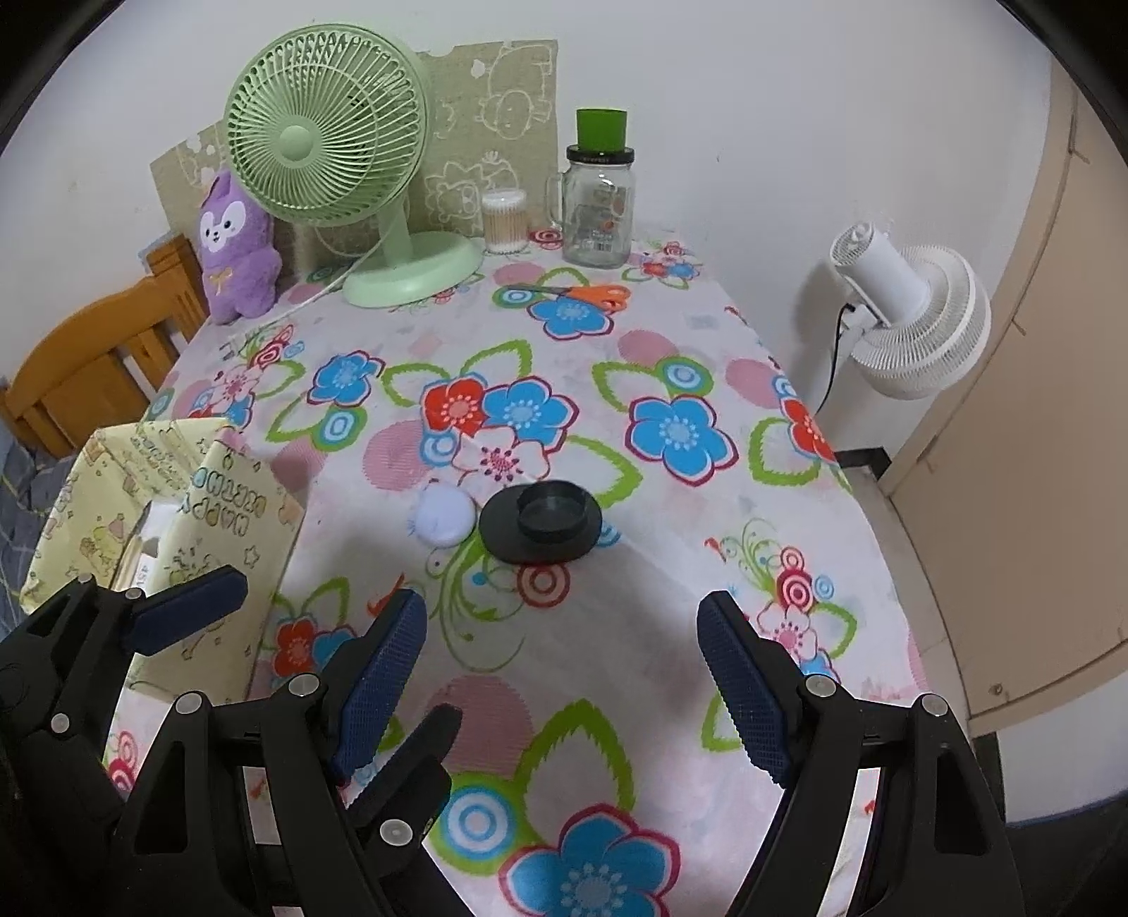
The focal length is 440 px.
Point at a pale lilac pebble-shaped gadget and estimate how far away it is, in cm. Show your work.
Position in the image: (444, 513)
Endpoints: (435, 546), (455, 486)
Span in pixels = √((455 − 435)² + (546 − 486)²) = 63 px
Real span ≈ 3.9 cm
Distance from the camera = focal length × real span / span in pixels = 440 × 3.9 / 63 = 27.2 cm
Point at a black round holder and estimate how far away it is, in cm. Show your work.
Position in the image: (546, 520)
Endpoints: (479, 528), (601, 518)
Span in pixels = √((601 − 479)² + (528 − 518)²) = 122 px
Real span ≈ 7.2 cm
Distance from the camera = focal length × real span / span in pixels = 440 × 7.2 / 122 = 26.0 cm
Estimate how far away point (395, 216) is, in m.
0.387
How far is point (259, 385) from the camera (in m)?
0.348
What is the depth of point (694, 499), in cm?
26.6
